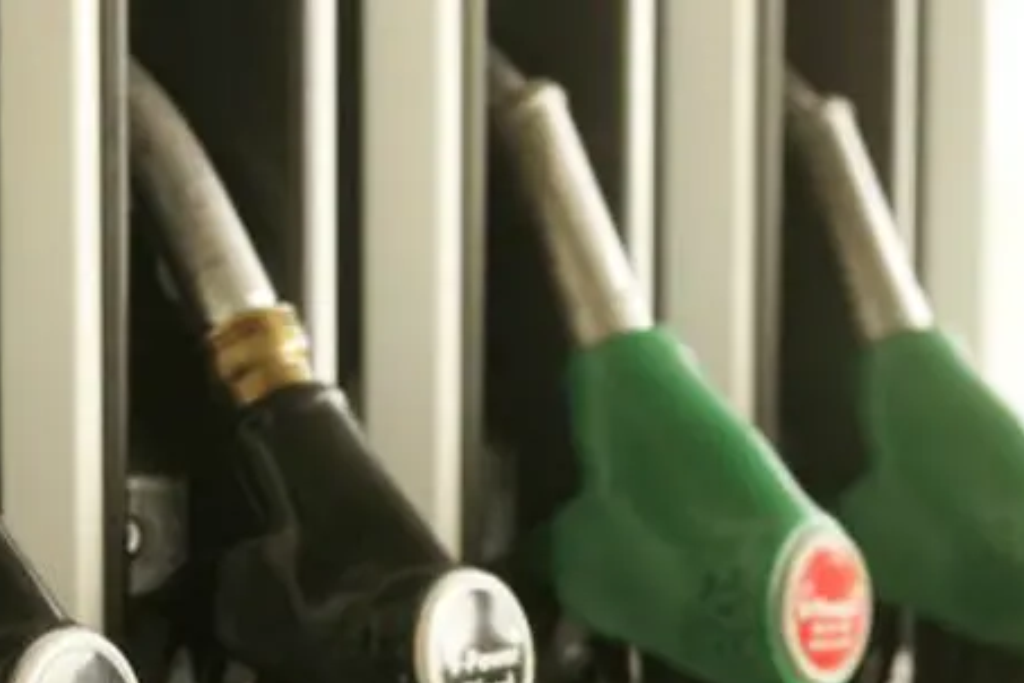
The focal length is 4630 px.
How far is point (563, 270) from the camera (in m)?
1.64
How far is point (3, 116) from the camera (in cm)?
147.7
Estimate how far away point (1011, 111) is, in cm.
191.1
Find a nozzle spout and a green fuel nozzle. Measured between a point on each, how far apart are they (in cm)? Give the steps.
Nozzle spout: at (566, 206), depth ≈ 163.0 cm
Green fuel nozzle: at (672, 467), depth ≈ 160.8 cm
Offset across the image ≈ 9.9 cm
Depth offset = 163.0 - 160.8 = 2.2 cm
Total distance = sqrt(offset across the image^2 + depth offset^2) = sqrt(9.9^2 + 2.2^2) = 10.1 cm
